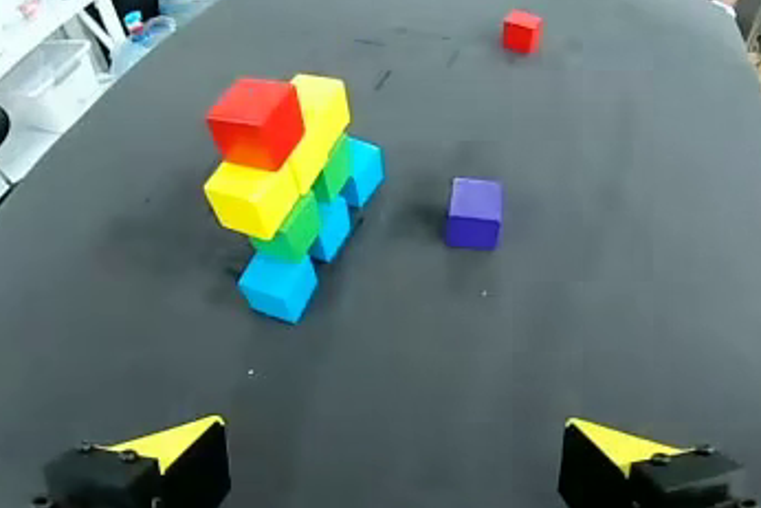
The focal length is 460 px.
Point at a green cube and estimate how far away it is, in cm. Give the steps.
Position in the image: (291, 245)
Edge pixels: (267, 256), (318, 214)
Size in the image = √((318 - 267)² + (256 - 214)²) = 66 px
True size ≈ 3.5 cm
Depth = focal length · true size / size in the image = 460 · 3.5 / 66 = 24.4 cm
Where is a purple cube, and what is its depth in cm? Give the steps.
Position in the image: (476, 201)
Edge pixels: (470, 246), (478, 181)
Size in the image = √((478 - 470)² + (246 - 181)²) = 65 px
True size ≈ 3.9 cm
Depth = focal length · true size / size in the image = 460 · 3.9 / 65 = 27.6 cm
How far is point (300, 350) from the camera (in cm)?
24.8
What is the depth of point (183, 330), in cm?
25.7
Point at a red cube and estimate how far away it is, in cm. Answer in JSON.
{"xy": [256, 119], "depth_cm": 18.1}
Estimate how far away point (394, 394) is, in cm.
23.3
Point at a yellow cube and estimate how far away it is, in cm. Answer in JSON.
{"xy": [251, 201], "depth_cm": 19.6}
